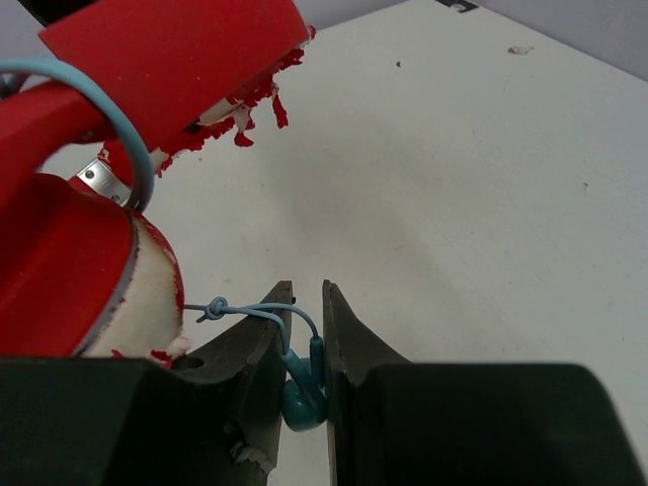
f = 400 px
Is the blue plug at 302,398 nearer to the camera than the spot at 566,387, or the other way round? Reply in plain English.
Of the spot at 566,387 and the blue plug at 302,398, the shallower in depth is the spot at 566,387.
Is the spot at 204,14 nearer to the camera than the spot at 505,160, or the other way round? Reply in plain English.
Of the spot at 505,160 and the spot at 204,14, the shallower in depth is the spot at 204,14.
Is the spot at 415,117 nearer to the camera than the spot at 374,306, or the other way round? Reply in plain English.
Of the spot at 374,306 and the spot at 415,117, the shallower in depth is the spot at 374,306.
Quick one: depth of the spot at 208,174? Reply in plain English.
The spot at 208,174 has a depth from the camera of 460 mm.
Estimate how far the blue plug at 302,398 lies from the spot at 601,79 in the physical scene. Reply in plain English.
From the spot at 601,79 to the blue plug at 302,398 it is 527 mm.
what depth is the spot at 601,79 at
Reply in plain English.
Relative to the camera, the spot at 601,79 sits at a depth of 451 mm.
